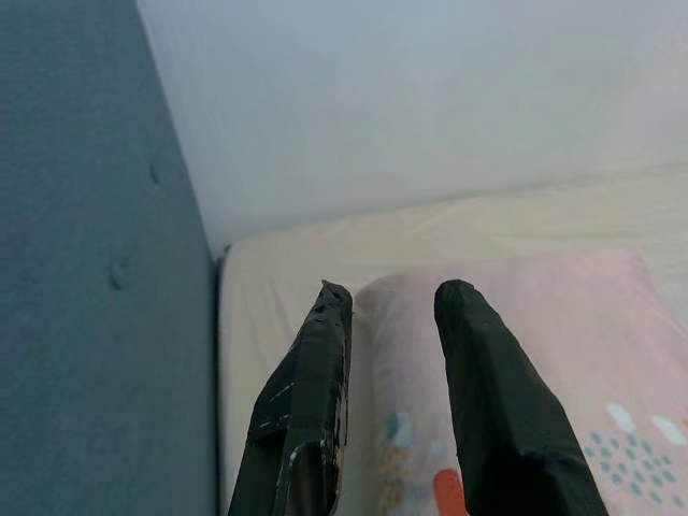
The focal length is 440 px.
how far is the spot at (590,346) from the spot at (128,244) in real life
Report lengths in centimetres. Roughly is fine. Write numbers in words.
Forty-three centimetres
Does the spot at (254,324) fall at a range of less than 100 centimetres from the camera? Yes or no?
Yes
Measure the spot at (264,278) to the spot at (556,224), straight line. Report lengths in centimetres. Roughly is fine. Write numbers in words.
Fifty-six centimetres
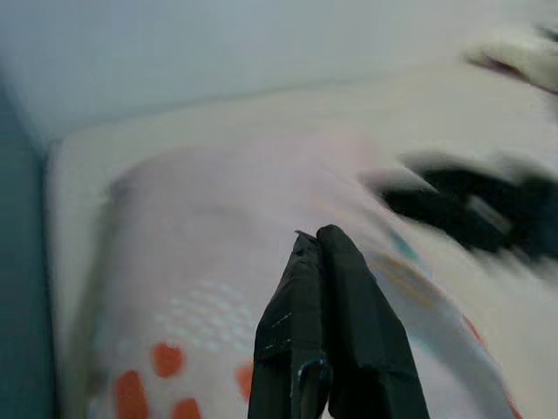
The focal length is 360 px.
how far is the spot at (290,174) from the spot at (192,275) in real life
Report lengths in centimetres. Roughly is fine. Write numbers in words.
Eighteen centimetres
Does the spot at (192,275) fall at a range of less than 20 centimetres from the camera? Yes or no?
No
Measure the spot at (398,330) to the spot at (196,267), straight line. Report lengths in centimetres. Roughly is fine. Write numbers in words.
Twenty-five centimetres
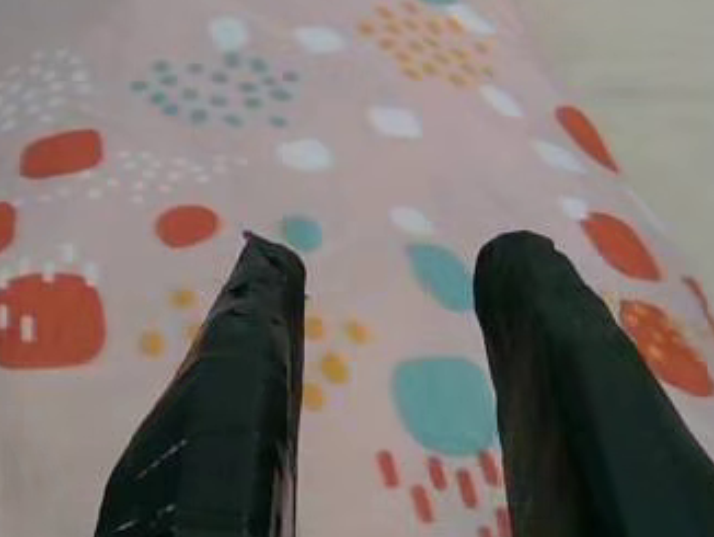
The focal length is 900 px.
how far is the spot at (334,345) from the spot at (193,426) in real life
Report lengths in centimetres. Roughly is fine. Write numbers in words.
Eighteen centimetres
Does the spot at (334,345) fall at a range of less than 20 centimetres from the camera? Yes or no?
No
Measure the spot at (257,485) to the spot at (601,347), straight line. Report lengths in centimetres. Roughly is fine. Write numbers in words.
Three centimetres
